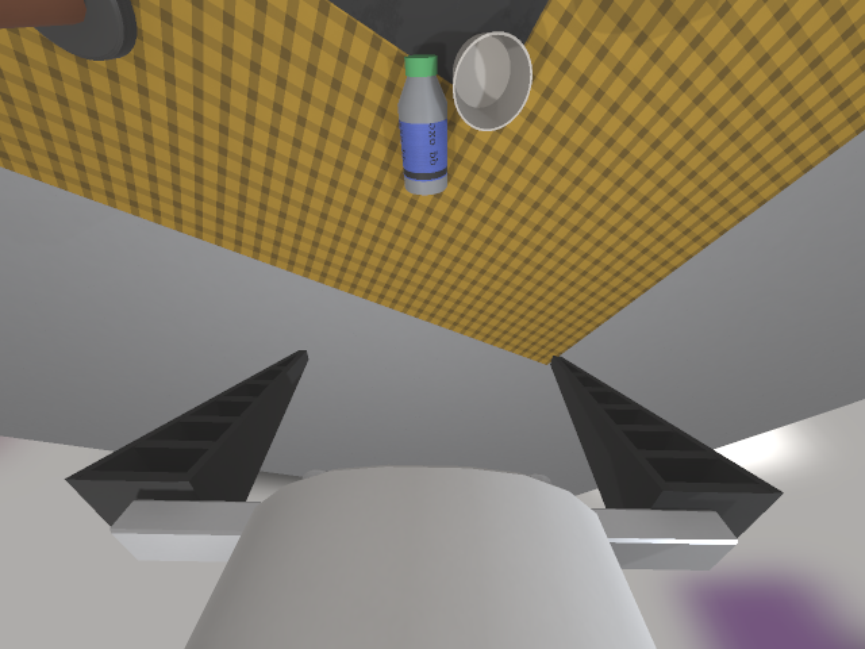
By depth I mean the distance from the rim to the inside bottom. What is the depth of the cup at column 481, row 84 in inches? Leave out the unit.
2.6
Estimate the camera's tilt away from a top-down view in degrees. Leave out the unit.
46
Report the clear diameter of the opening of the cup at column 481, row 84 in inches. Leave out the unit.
2.5
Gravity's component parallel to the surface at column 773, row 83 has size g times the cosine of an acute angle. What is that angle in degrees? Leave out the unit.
90
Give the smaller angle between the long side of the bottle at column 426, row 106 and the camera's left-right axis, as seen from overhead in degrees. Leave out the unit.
88
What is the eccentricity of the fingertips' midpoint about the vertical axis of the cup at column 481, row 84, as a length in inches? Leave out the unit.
2.8
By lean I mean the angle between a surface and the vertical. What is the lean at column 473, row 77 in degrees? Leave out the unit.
90
